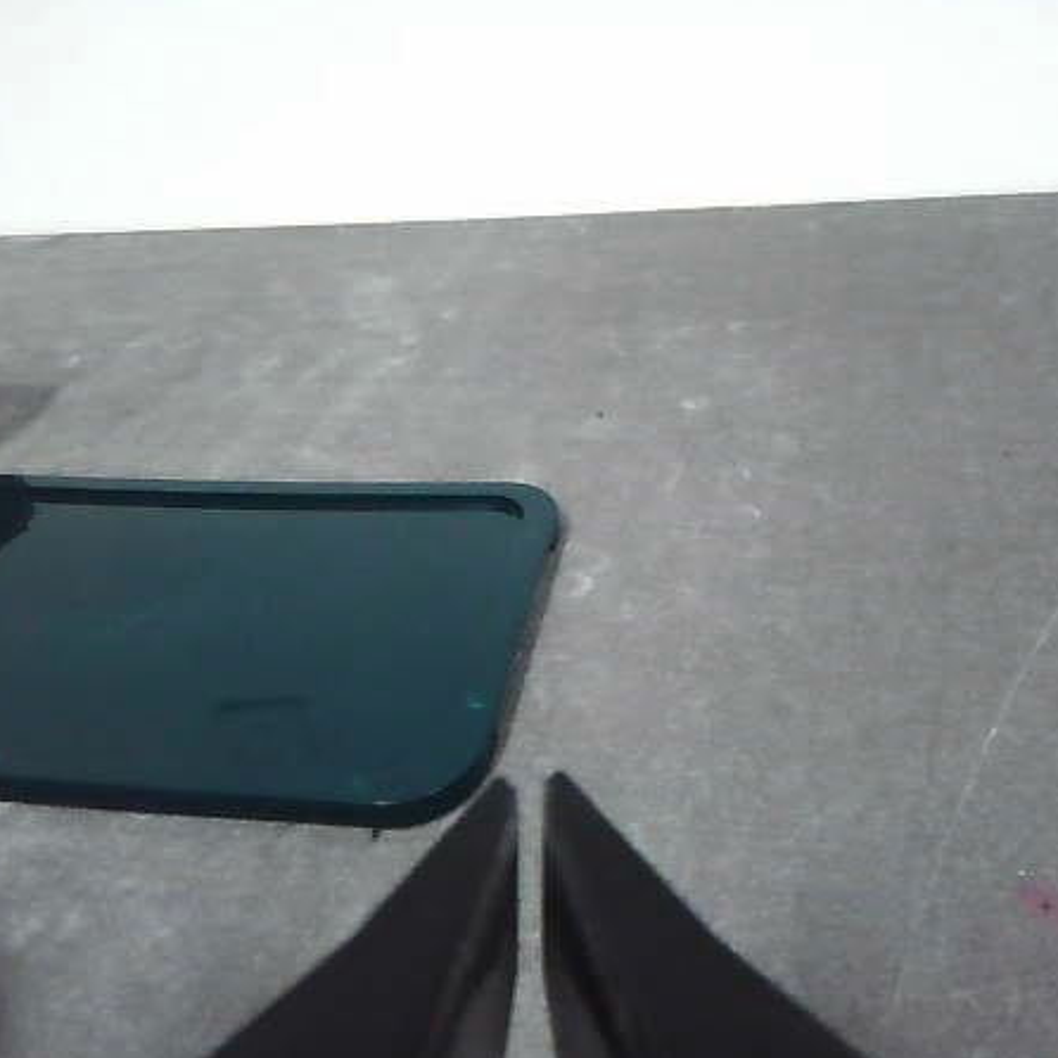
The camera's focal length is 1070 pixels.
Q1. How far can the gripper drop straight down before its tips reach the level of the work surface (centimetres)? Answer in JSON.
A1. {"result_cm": 11.6}

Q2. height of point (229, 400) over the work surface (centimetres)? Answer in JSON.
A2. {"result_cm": 0.0}

